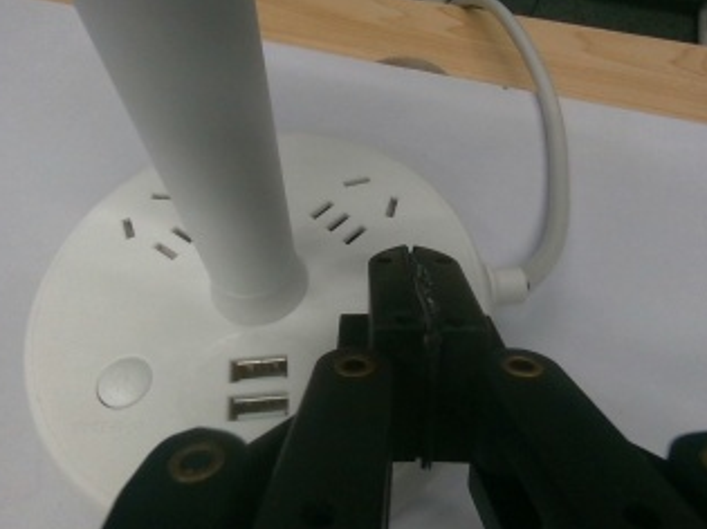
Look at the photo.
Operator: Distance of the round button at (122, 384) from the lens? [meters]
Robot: 0.109 meters
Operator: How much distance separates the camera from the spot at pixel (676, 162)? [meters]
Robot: 0.184 meters
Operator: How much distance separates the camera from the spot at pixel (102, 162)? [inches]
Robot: 7.5 inches
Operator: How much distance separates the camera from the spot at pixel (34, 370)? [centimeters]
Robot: 11.2 centimeters
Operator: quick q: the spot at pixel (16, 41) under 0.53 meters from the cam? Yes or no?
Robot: Yes
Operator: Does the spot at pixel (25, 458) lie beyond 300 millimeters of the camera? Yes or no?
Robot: No
